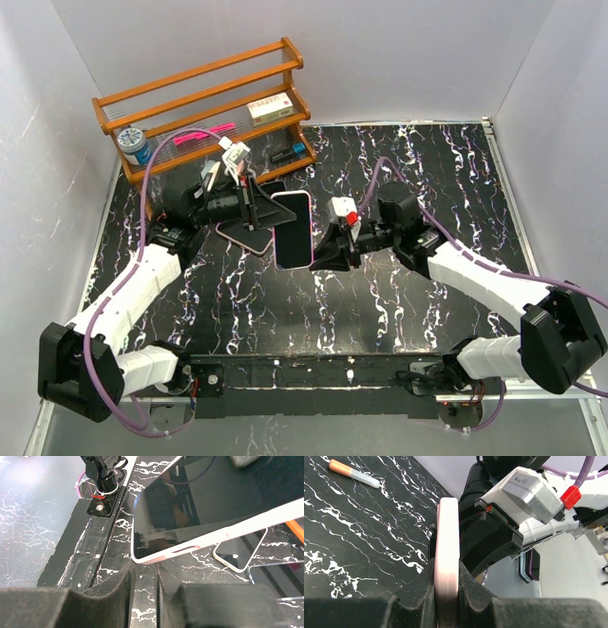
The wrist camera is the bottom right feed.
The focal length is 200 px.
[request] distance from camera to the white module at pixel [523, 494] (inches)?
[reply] 6.7 in
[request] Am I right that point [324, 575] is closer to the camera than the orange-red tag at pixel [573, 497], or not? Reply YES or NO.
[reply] NO
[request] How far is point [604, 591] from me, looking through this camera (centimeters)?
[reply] 223.0 cm
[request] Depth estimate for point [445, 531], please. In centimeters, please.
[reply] 11.0 cm
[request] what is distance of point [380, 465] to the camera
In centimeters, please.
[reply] 54.9 cm
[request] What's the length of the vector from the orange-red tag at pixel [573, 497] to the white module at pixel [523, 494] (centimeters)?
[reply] 4.9 cm
